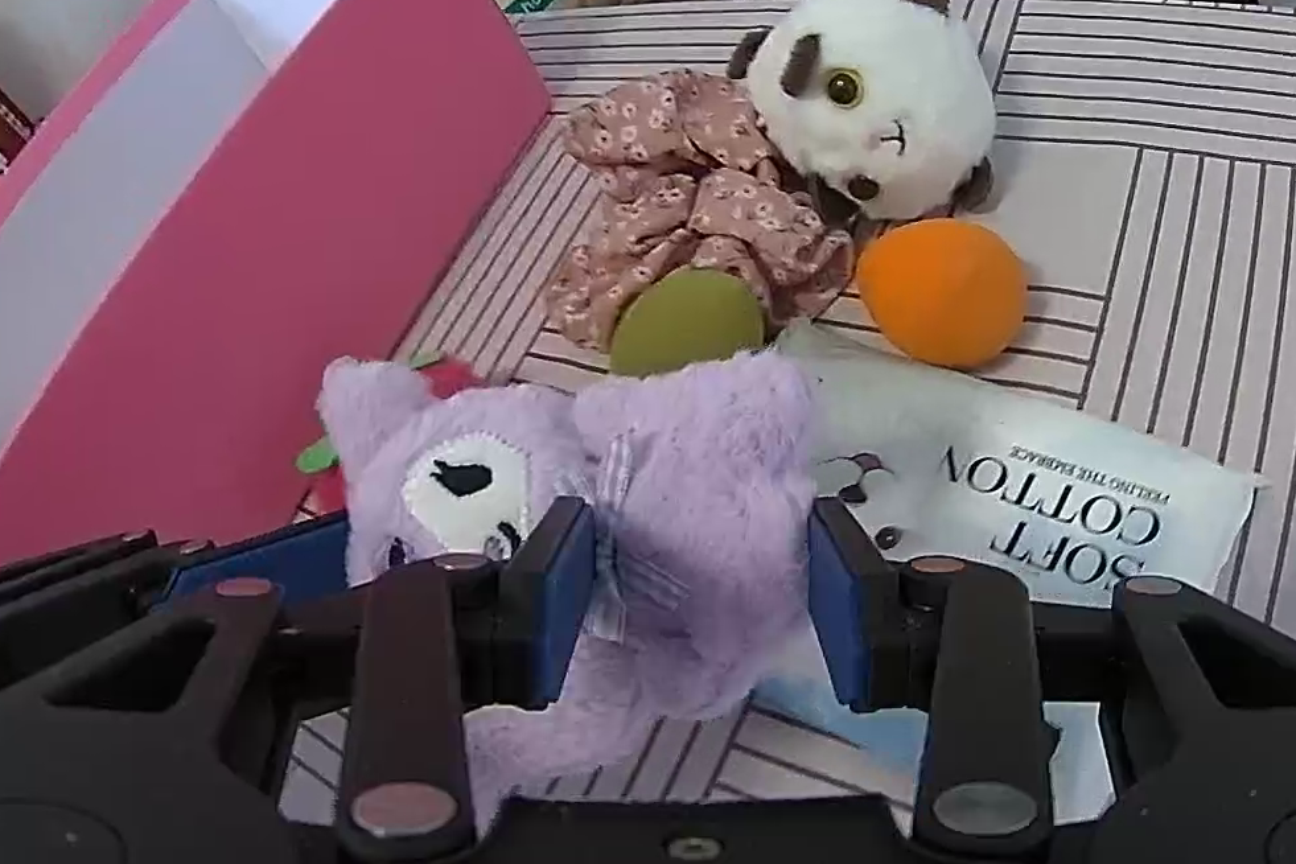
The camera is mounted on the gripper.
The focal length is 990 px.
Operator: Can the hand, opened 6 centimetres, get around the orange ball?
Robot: Yes.
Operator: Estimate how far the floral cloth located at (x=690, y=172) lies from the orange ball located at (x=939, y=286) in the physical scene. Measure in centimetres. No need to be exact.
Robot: 10 centimetres.
